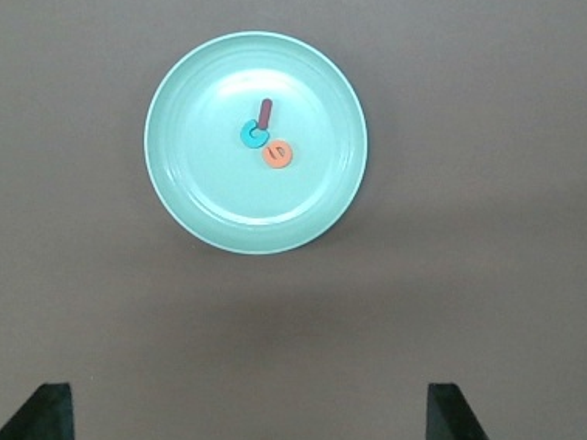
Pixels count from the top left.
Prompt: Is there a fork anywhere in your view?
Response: No, there is no fork in view.

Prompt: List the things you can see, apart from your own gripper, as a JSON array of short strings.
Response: ["turquoise plate", "dark red stick-shaped piece", "blue curved piece", "orange rounded piece", "grey-brown surface"]

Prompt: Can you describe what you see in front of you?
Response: A round, pale turquoise plate sits on a plain grey-brown surface, with three small colourful pieces near its middle: a dark red stick shape, a blue curved shape and an orange rounded one. The dark tips of my gripper show at the two bottom corners of the view.

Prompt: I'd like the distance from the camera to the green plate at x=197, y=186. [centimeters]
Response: approximately 55.0 centimeters

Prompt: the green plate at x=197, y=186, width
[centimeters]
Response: approximately 19.7 centimeters

